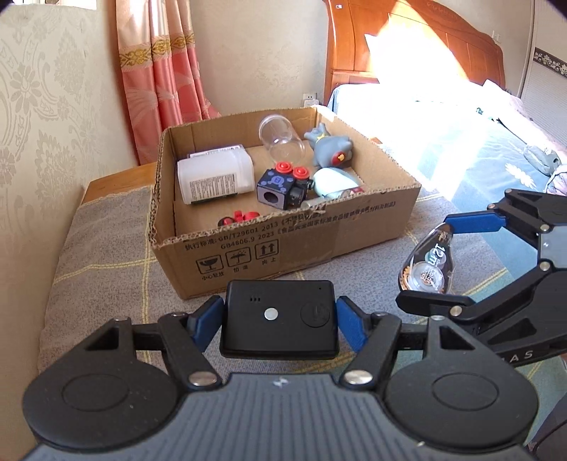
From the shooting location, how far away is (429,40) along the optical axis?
3.518 feet

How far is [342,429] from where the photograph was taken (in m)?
0.042

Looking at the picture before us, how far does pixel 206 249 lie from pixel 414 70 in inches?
58.89

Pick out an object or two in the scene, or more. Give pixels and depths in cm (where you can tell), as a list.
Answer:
- glossy orange-brown wooden headboard (349,44): 102.4 cm
- gold patterned band (158,54)

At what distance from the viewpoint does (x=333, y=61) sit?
1.080 metres

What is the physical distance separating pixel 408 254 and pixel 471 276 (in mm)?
88

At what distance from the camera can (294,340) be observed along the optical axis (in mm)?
130

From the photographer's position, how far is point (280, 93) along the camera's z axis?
130.6cm

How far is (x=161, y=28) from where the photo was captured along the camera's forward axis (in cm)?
51.4

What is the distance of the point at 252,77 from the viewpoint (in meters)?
1.196

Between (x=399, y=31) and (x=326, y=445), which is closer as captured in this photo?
(x=326, y=445)

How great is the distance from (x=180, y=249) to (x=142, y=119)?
2.361 feet

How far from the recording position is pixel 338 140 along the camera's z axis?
12.62 inches

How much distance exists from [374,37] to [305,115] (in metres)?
1.127

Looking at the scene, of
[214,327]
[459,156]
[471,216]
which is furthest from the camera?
[459,156]

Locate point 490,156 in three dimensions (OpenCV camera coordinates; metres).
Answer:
(0.782, -0.304, 0.712)

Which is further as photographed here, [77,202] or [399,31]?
[399,31]

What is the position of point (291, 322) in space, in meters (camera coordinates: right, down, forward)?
(0.006, 0.045, 0.137)
